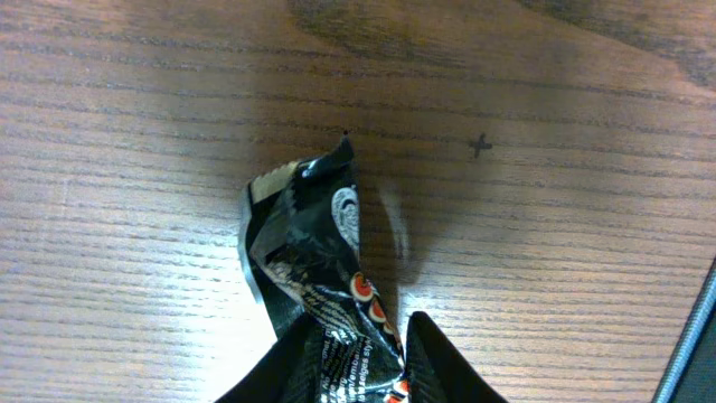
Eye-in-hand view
Point (516, 162) lies at roughly 9.3 centimeters from the camera.
The camera is separated from point (143, 303) by 10.4 centimeters.
The actual distance between point (280, 219) and point (565, 200) is close to 7.6 centimeters.
Going straight from point (25, 203) to point (355, 275) covers 8.6 centimeters.
In this image, the depth of point (355, 275) is roughly 7.8 centimeters.
The picture puts point (280, 219) at a depth of 7.5 centimeters.
From the viewpoint of this photo, point (104, 90) is 8.2 centimeters away.
